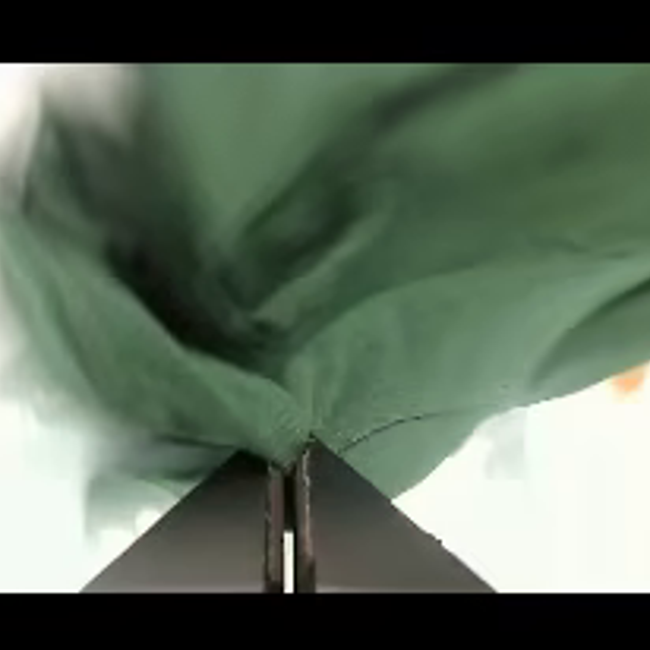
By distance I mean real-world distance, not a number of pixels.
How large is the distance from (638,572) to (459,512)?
0.170 metres

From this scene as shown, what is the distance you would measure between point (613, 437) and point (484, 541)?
0.118 metres

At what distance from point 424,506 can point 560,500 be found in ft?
0.348

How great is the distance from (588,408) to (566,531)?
7.9cm

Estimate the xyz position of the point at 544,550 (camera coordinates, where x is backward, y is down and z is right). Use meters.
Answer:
(-0.470, 0.139, 0.135)

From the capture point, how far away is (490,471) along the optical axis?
17.43 inches

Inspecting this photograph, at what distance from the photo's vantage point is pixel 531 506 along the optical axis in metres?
0.462

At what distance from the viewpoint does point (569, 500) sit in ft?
1.570

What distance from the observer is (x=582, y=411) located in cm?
47.6

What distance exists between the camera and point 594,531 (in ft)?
1.618

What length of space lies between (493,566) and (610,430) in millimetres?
119

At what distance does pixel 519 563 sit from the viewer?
0.459m

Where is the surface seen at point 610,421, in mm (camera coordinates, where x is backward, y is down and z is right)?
(-490, 62, 182)

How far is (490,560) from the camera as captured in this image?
0.448m

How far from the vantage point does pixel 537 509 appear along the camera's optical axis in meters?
0.464

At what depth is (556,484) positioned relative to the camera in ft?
1.548

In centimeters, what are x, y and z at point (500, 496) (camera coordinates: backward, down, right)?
(-44.7, 10.1, 10.3)
